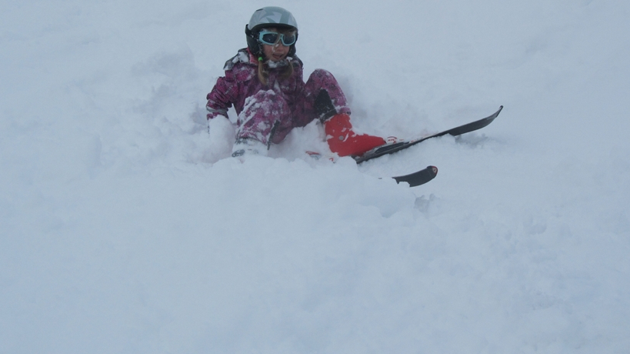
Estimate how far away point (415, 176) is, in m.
3.080
